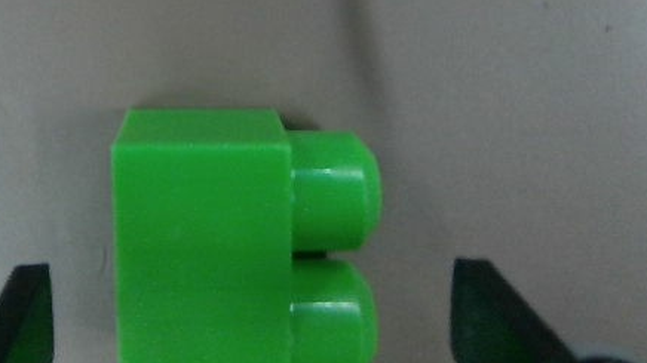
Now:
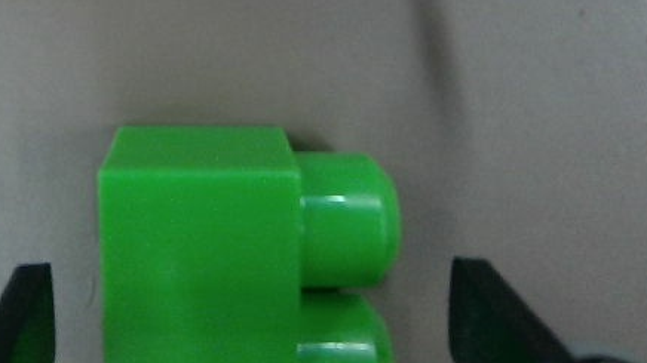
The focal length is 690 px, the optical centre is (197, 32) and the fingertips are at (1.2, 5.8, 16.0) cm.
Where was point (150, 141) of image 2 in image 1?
[157, 121]
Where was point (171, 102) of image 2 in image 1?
[175, 88]
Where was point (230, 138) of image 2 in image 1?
[228, 119]
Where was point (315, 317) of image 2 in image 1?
[306, 279]
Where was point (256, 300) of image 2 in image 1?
[253, 262]
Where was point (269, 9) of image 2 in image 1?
[263, 3]
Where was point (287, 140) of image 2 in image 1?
[279, 119]
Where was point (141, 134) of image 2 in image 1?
[149, 115]
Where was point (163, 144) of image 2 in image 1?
[169, 124]
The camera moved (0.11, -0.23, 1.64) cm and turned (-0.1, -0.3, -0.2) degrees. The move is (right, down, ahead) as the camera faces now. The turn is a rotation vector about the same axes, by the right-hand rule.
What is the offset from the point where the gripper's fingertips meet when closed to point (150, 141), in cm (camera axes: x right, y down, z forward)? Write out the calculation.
In image 1: (157, 121)
Lens distortion: small
Corrected for the turn = (157, 121) rotated by (0.1, 0.3, 0.2) degrees = (160, 120)
Disparity in y = 120 - 141 = -21 px
Pixels from centre = 120 - 32 = 88 px
Depth = (focal length * move down - pixels from centre * move ahead) / disparity = (690 * (-0.23) - 88 * 1.64) / (-21) = (-158.7 - 144.32) / (-21) = -303.02 / (-21) = 14.4 cm
Right of the camera = (x - centre x) * depth / focal length = (150 - 197) * 14.4 / 690 = -1.0 cm
Down from the camera = (y - centre y) * depth / focal length = (141 - 32) * 14.4 / 690 = 2.3 cm
From the fingertips = (right, down, depth) - fingertips = (-1.0, 2.3, 14.4) - (1.2, 5.8, 16.0) = (-2.2, -3.5, -1.6) cm
If I closed now, would that point be between the fingertips? no
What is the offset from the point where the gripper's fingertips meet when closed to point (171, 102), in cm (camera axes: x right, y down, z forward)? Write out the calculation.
In image 1: (175, 88)
Lens distortion: small
Corrected for the turn = (175, 88) rotated by (0.1, 0.3, 0.2) degrees = (178, 87)
Disparity in y = 87 - 102 = -15 px
Pixels from centre = 87 - 32 = 55 px
Depth = (focal length * move down - pixels from centre * move ahead) / disparity = (690 * (-0.23) - 55 * 1.64) / (-15) = (-158.7 - 90.2) / (-15) = -248.9 / (-15) = 16.6 cm
Right of the camera = (x - centre x) * depth / focal length = (171 - 197) * 16.6 / 690 = -0.6 cm
Down from the camera = (y - centre y) * depth / focal length = (102 - 32) * 16.6 / 690 = 1.7 cm
From the fingertips = (right, down, depth) - fingertips = (-0.6, 1.7, 16.6) - (1.2, 5.8, 16.0) = (-1.8, -4.1, 0.6) cm
If I closed now, would that point be between the fingertips? no
